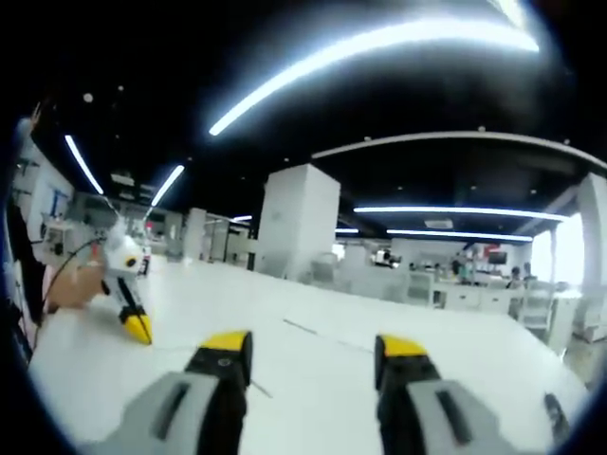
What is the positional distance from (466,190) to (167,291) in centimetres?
457.5

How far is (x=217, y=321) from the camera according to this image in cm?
40.4

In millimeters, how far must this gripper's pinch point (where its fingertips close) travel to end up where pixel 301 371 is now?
196

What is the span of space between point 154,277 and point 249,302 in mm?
463

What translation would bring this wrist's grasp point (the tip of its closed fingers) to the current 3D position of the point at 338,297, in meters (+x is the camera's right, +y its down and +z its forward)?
(0.132, 0.223, 0.866)

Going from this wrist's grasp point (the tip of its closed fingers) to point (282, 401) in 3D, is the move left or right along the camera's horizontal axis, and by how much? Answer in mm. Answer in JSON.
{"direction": "left", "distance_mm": 44}

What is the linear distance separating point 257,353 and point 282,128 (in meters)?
2.926

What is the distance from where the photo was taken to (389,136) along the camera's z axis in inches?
89.24

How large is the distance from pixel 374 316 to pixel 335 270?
1.952m

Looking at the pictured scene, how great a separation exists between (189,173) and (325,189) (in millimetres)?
3253

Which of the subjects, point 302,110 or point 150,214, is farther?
point 150,214

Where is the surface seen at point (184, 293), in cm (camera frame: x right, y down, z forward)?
(-42.6, 17.0, 56.4)

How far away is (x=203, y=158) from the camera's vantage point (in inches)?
131.45

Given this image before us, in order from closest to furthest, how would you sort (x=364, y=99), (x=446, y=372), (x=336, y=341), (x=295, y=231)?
(x=446, y=372)
(x=336, y=341)
(x=364, y=99)
(x=295, y=231)

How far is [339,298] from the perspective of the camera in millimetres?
977

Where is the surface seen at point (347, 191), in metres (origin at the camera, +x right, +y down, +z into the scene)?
(0.857, -1.198, 4.406)

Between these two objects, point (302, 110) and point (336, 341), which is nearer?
point (336, 341)

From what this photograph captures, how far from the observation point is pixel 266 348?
324mm

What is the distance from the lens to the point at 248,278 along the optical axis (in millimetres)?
1218

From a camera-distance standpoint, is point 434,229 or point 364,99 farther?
point 434,229

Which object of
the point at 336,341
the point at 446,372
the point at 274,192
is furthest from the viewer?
the point at 274,192

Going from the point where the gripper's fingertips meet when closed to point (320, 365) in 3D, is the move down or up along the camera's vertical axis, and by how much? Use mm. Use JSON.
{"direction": "down", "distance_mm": 148}

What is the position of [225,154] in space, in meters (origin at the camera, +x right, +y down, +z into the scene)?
(-1.608, -1.674, 3.262)

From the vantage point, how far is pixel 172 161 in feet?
10.949

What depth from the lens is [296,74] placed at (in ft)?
4.428

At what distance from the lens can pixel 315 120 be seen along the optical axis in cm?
232.3

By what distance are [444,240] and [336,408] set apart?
19.177ft
